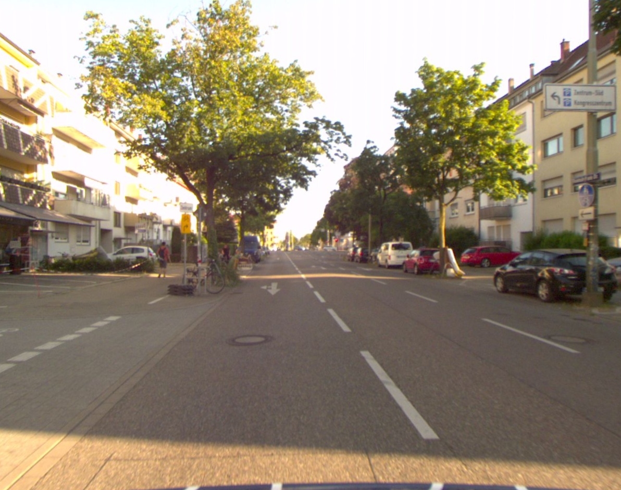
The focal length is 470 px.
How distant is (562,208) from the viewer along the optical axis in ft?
104

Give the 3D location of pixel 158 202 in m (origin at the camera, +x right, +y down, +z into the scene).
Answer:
(-18.02, -4.91, 53.95)

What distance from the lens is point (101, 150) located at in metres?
36.4

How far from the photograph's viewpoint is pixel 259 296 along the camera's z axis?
51.4 feet

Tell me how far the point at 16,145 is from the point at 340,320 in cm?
1996

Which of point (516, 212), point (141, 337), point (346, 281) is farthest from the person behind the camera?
point (516, 212)

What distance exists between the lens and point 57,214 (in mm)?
24409

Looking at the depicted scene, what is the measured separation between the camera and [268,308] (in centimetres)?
1234

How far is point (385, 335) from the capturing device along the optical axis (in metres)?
8.26

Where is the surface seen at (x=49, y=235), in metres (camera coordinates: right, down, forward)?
(-16.06, -0.53, 27.84)

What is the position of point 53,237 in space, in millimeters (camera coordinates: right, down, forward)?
(-16070, -434, 28252)

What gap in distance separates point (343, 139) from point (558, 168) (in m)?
20.6

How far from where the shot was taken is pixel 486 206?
40.1 metres

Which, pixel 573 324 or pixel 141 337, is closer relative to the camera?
pixel 141 337

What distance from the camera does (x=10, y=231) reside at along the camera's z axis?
25082 mm

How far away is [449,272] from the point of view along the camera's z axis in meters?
23.0

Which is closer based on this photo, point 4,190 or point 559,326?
point 559,326

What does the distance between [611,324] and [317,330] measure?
245 inches

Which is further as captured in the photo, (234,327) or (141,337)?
(234,327)

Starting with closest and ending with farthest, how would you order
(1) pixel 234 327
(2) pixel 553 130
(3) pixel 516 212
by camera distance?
(1) pixel 234 327 < (2) pixel 553 130 < (3) pixel 516 212

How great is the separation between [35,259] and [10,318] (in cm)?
1841

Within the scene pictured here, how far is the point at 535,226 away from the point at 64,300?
31.6 metres

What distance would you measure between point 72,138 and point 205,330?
27236 mm
